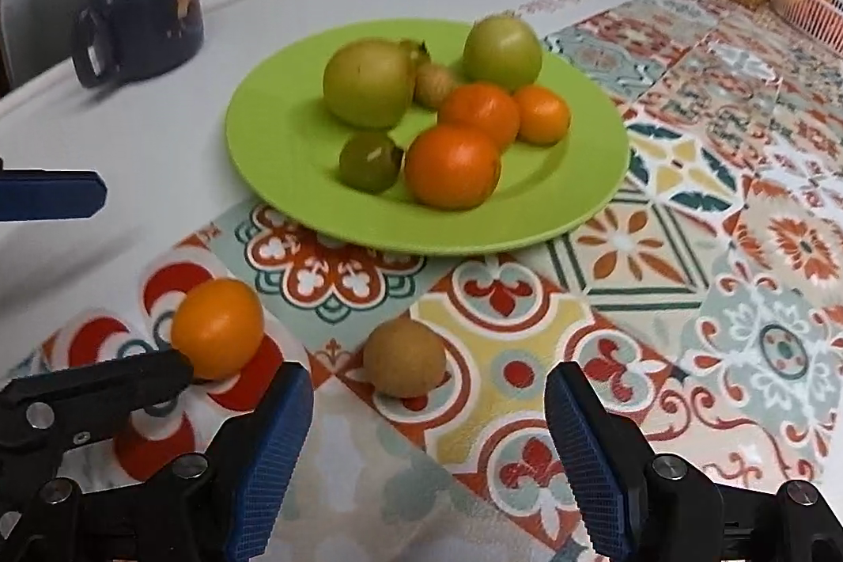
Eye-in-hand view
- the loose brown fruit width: 28 mm
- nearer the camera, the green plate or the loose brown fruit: the loose brown fruit
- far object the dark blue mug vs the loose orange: the dark blue mug
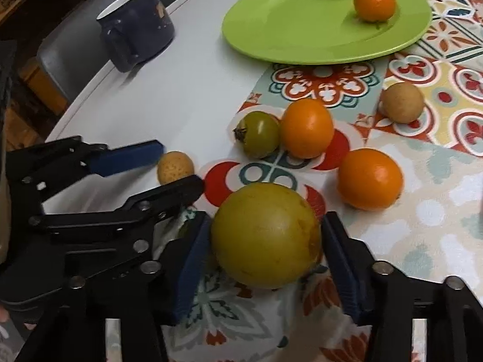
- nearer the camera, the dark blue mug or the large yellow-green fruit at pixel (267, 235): the large yellow-green fruit
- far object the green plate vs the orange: the green plate
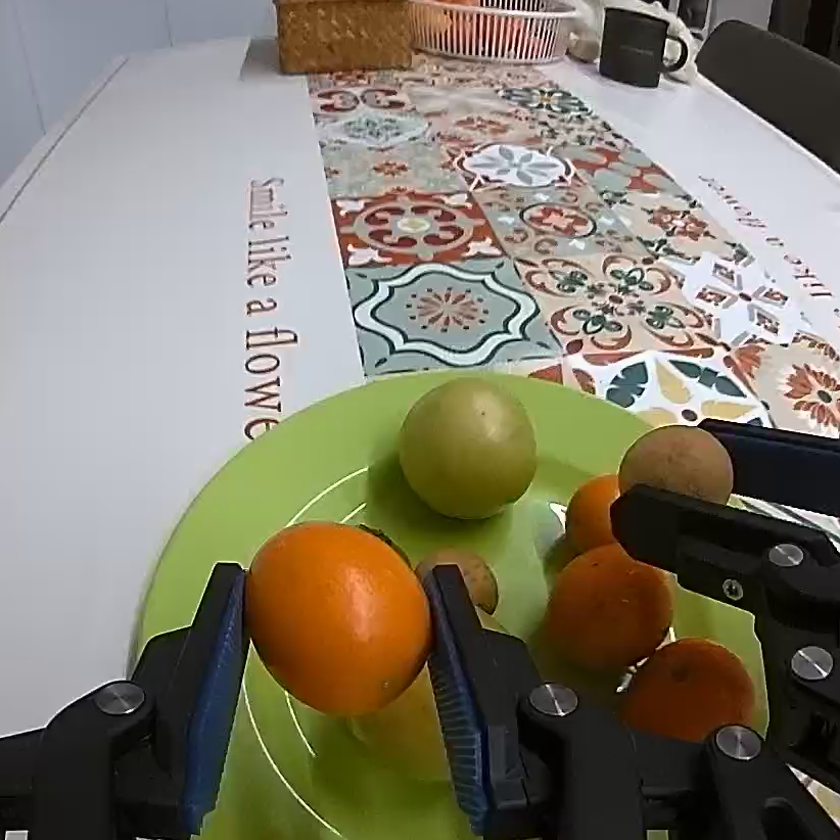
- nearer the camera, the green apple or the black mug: the green apple
